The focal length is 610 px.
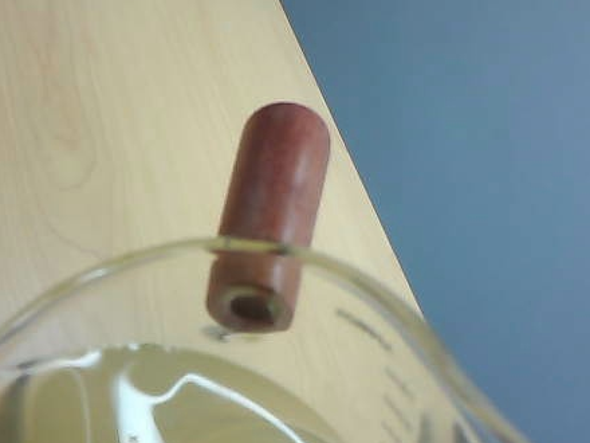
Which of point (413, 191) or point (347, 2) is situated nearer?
point (413, 191)

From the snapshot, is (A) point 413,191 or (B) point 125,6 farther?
(A) point 413,191

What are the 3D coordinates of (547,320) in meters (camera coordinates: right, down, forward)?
(0.640, 0.249, 1.555)

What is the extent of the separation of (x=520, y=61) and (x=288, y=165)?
5.574ft

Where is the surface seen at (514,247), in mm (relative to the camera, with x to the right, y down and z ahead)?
(581, 69, 1619)

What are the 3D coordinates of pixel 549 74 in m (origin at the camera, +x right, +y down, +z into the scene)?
(0.664, -0.384, 1.575)

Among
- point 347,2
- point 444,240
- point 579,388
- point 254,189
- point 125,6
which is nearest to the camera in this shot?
point 254,189

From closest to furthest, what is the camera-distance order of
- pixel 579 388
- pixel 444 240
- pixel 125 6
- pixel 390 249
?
pixel 125 6
pixel 390 249
pixel 579 388
pixel 444 240

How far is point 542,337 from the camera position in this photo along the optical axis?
1566 mm

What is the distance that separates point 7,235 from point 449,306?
4.993ft

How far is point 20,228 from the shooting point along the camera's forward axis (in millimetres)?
373

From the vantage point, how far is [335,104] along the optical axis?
2125mm

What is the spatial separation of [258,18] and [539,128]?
1067mm

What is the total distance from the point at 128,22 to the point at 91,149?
177 millimetres

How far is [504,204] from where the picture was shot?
5.396 feet

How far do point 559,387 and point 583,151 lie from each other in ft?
1.938

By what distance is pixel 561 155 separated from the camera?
5.065 feet

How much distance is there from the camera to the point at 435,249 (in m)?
1.780

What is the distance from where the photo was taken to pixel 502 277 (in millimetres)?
1637

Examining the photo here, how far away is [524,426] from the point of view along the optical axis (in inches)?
63.36

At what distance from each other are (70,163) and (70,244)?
6.7cm

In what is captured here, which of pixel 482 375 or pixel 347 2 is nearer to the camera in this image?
pixel 482 375

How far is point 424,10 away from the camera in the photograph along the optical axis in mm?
1883
